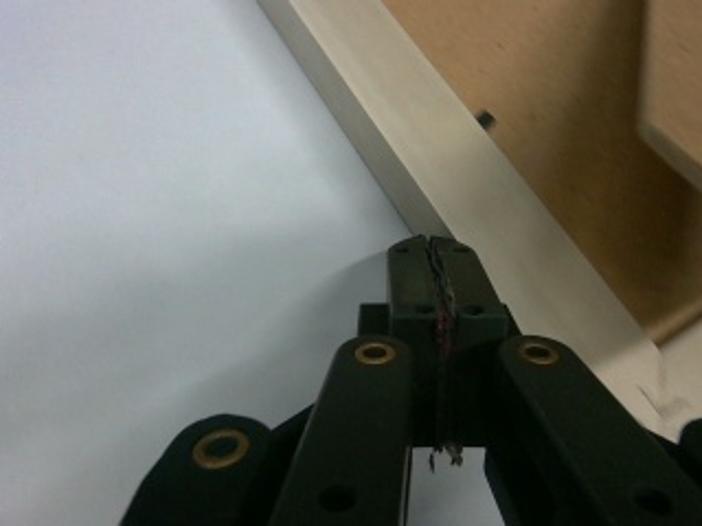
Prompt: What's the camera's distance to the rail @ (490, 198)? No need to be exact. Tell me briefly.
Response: 4 inches.

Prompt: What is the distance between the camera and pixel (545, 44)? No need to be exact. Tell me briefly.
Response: Estimated at 6 inches.

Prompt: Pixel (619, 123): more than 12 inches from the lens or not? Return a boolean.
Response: False

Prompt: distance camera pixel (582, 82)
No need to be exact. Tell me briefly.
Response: Around 5 inches.

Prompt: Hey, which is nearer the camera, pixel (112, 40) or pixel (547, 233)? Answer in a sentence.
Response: It looks like pixel (547, 233) is nearer.

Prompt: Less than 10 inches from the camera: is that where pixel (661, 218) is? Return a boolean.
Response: True

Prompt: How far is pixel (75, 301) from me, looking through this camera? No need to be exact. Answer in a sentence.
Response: The camera is 4 inches from pixel (75, 301).

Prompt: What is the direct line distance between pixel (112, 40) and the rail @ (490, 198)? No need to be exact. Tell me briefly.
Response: Just about 5 inches.

